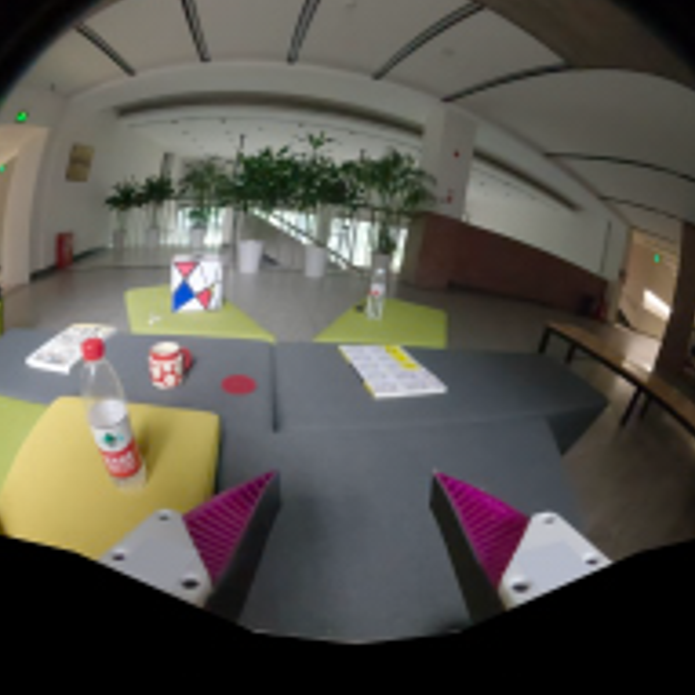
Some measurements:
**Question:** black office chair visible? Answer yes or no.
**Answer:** No.

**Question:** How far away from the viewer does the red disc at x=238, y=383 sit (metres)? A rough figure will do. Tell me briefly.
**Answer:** Looks like 0.8 m.

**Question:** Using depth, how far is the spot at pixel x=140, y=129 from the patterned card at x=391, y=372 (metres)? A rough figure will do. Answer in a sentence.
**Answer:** It comes to 7.7 m.

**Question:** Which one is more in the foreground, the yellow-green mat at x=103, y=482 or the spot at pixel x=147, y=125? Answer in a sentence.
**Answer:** It's the yellow-green mat at x=103, y=482.

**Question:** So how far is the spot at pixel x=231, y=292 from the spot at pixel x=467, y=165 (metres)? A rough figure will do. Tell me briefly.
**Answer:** Approximately 3.9 m.

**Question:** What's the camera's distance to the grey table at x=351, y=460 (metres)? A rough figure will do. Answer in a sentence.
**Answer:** I'd say 0.6 m.

